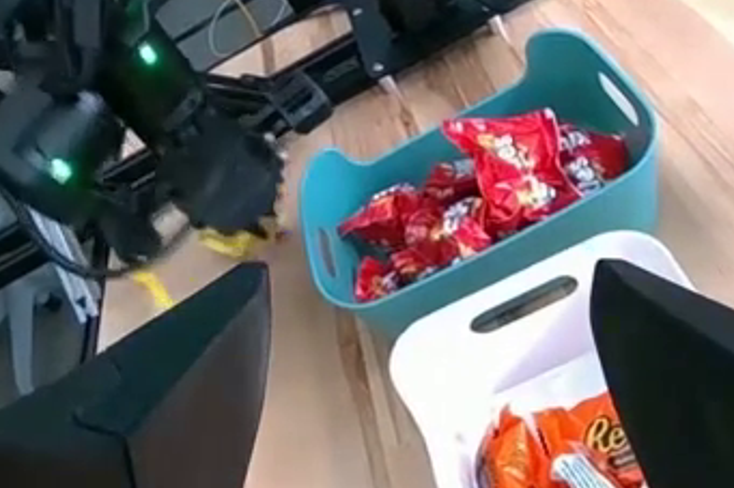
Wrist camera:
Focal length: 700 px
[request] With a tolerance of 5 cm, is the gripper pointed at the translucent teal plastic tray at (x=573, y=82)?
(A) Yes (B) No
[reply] (B)
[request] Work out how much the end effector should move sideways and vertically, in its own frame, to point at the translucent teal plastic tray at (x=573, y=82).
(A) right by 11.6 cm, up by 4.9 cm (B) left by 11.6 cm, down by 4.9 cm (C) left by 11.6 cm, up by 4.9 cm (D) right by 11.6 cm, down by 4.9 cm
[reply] (D)
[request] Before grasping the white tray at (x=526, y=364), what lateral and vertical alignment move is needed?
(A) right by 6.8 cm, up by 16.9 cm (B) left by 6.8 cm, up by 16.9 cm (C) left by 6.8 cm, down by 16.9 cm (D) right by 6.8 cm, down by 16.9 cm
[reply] (D)
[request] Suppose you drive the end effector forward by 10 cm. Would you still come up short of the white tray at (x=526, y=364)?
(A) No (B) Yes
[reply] (B)
